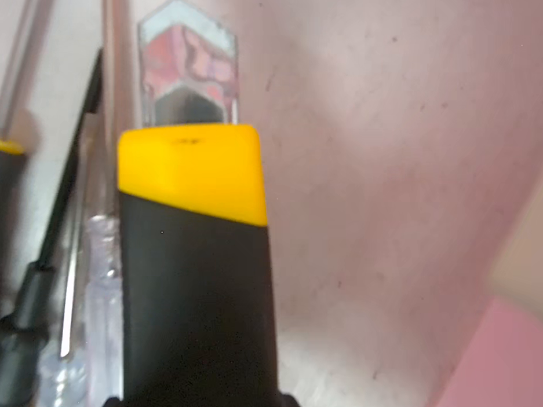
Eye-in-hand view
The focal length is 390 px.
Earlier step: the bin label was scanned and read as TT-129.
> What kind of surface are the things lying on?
They are lying on a pale, pinkish surface with small dark specks.
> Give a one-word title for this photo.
Tools
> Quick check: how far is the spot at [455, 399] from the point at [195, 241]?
10.4 cm
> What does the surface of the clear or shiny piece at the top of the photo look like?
Glossy, with pink and white reflections
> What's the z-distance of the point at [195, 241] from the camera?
7.5 cm
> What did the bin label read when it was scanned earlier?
The bin label read TT-129.
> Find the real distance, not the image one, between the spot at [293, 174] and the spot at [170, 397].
6.8 cm
